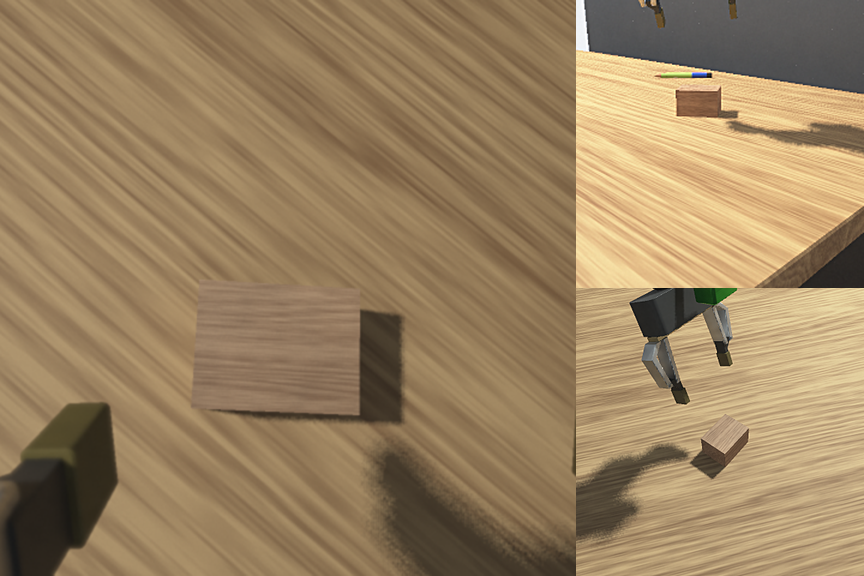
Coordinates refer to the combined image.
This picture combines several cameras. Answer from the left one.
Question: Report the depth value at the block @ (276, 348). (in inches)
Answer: 9.2 in

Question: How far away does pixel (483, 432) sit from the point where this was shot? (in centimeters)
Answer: 28.1 cm

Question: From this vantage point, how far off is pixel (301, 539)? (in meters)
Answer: 0.262 m

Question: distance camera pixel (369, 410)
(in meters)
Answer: 0.277 m

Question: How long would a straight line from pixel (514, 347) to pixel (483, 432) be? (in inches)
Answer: 1.8 in

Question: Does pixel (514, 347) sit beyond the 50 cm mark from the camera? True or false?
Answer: False

